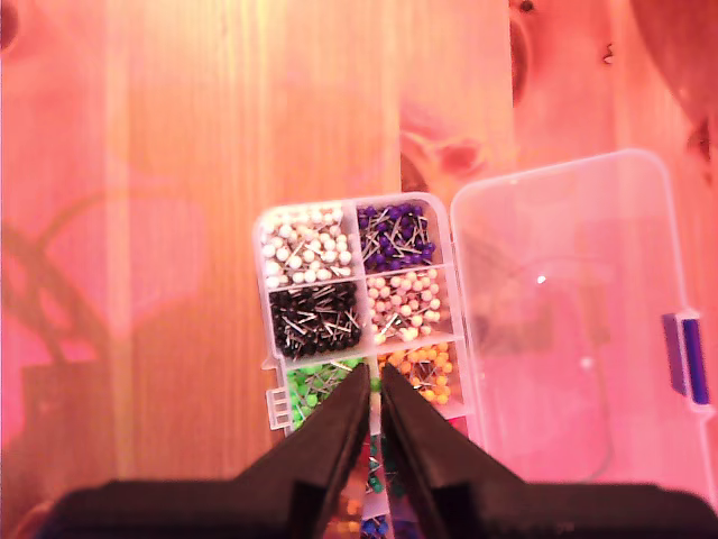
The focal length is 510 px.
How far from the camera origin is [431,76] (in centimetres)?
19.1

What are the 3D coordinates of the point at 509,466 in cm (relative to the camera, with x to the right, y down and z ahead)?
(5.4, 7.3, 19.1)

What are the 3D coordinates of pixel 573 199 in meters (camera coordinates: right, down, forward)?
(0.082, -0.029, 0.202)

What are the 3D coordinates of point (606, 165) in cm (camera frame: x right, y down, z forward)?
(9.7, -4.3, 20.6)

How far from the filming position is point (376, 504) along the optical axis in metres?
0.166

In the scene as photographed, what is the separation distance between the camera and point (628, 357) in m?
0.205

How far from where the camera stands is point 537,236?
198 mm

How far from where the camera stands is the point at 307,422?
97mm

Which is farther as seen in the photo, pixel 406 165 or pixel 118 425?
pixel 406 165

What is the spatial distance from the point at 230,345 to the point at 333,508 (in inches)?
4.00

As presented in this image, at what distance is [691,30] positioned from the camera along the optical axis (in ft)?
0.716

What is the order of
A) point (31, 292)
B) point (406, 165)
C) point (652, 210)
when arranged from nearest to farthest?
point (31, 292), point (406, 165), point (652, 210)

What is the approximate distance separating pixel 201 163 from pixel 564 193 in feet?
0.451

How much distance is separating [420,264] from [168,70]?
10.7 cm

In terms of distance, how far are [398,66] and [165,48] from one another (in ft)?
0.266

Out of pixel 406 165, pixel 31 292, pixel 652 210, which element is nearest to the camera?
pixel 31 292

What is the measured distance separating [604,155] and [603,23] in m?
0.055

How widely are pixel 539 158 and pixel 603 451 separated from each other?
0.118 metres

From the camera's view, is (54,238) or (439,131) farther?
(439,131)

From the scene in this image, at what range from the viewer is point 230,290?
0.564ft

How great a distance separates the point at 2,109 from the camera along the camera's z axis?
15.9 centimetres

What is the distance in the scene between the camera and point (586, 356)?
0.201 meters

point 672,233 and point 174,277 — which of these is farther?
point 672,233
